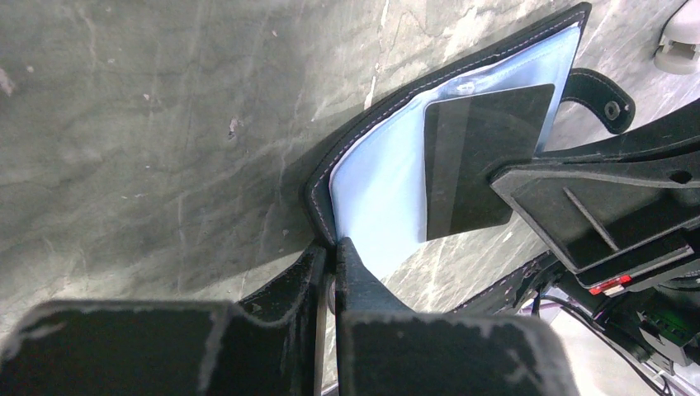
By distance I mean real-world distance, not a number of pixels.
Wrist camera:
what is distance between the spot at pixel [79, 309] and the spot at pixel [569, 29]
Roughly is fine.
19 centimeters
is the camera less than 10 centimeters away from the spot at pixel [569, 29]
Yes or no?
No
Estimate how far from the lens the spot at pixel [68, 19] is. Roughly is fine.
7 centimeters
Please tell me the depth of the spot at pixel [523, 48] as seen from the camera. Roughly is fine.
14 centimeters
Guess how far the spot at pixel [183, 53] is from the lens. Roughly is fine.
8 centimeters
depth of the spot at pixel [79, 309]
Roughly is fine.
3 centimeters
